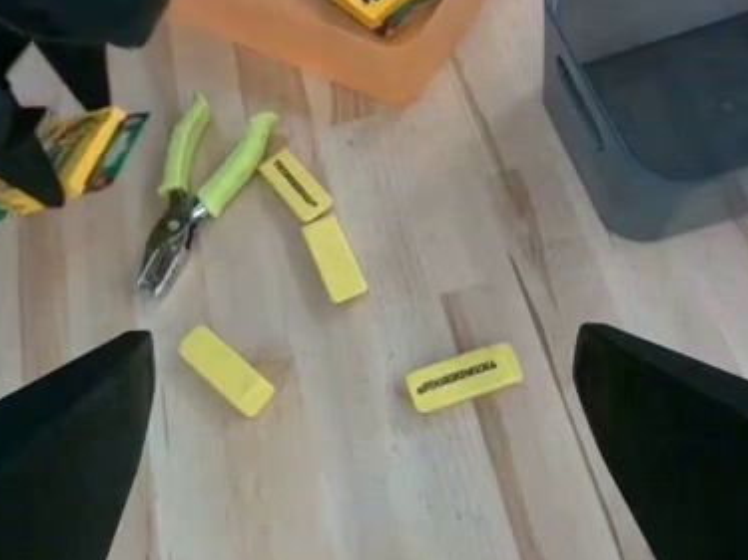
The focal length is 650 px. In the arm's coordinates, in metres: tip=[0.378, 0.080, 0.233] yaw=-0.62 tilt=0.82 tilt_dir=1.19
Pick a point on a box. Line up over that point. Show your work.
Box: pixel (82, 152)
Spot straight below the gripper: (459, 490)
Offset right in the image ≈ -0.182 m
Offset up in the image ≈ 0.171 m
Image right, in the arm's axes = (cos(yaw), sin(yaw)) = (cos(-0.62), sin(-0.62)) = (0.814, -0.581)
Image up, in the arm's axes = (-sin(yaw), cos(yaw)) = (0.581, 0.814)
Move = offset right * image right + offset up * image up = -0.182 * (0.814, -0.581) + 0.171 * (0.581, 0.814) = (-0.049, 0.245) m
Goal = tip + move = (0.378, 0.080) + (-0.049, 0.245) = (0.329, 0.325) m
Distance to move = sqrt((-0.049)^2 + 0.245^2) = 0.250 m
Lined up to begin with (within 0.02 m)? 0.250 >= 0.02, so no
